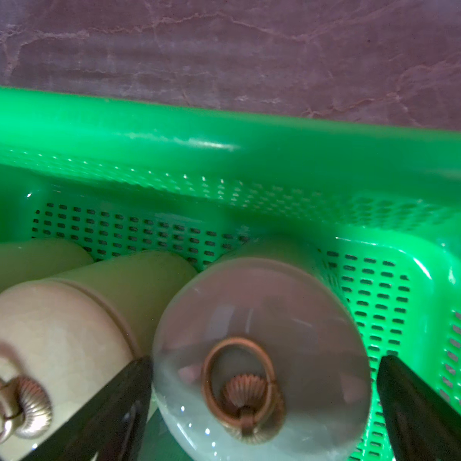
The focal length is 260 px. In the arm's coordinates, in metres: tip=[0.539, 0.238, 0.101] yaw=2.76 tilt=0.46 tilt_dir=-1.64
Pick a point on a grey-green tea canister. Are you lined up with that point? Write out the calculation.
Grey-green tea canister: at (256, 315)
Where the gripper would land: (262, 374)
Error right in the picture: about -0.001 m
Error up in the picture: about 0.026 m
Picture right, in the arm's axes = (cos(yaw), sin(yaw)) = (cos(2.76), sin(2.76)) = (-0.928, 0.372)
Picture up, in the arm's axes = (-sin(yaw), cos(yaw)) = (-0.372, -0.928)
Move = error right * picture right + error up * picture up = -0.001 * (-0.928, 0.372) + 0.026 * (-0.372, -0.928) = (-0.009, -0.025) m
New position = tip + move = (0.539, 0.238) + (-0.009, -0.025) = (0.530, 0.213) m
Distance to move = sqrt((-0.009)^2 + (-0.025)^2) = 0.027 m
Lined up (within 0.02 m)? 0.027 >= 0.02, so no
